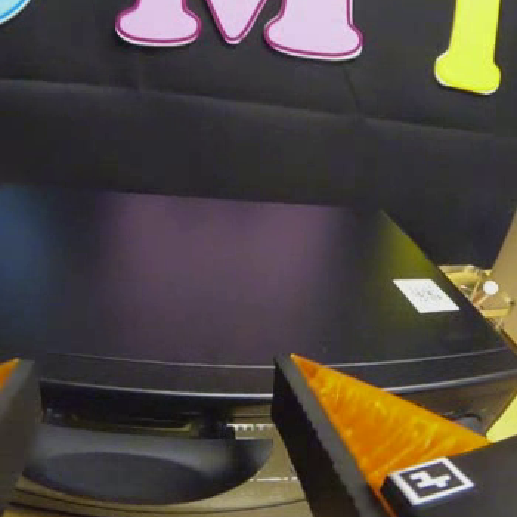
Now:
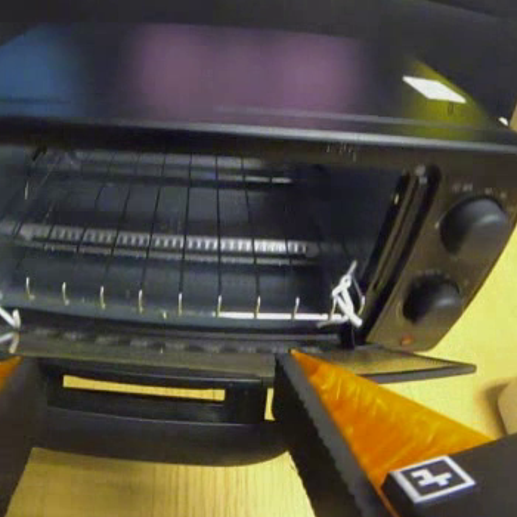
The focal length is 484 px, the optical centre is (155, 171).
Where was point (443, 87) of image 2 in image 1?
[433, 286]
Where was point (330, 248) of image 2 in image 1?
hidden
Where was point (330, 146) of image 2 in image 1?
hidden
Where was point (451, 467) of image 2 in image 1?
on the gripper
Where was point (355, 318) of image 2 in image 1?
hidden
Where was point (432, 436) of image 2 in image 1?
on the gripper
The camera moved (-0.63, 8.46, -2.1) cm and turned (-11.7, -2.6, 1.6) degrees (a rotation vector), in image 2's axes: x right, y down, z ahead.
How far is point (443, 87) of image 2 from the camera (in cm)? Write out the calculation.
Match in image 1: (433, 286)
Lens distortion: too large to triangulate
Depth by eye ≈ 27.5 cm
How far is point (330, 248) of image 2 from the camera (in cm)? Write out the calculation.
Match in image 1: hidden, so can't triangulate
Depth by eye ≈ 32.4 cm
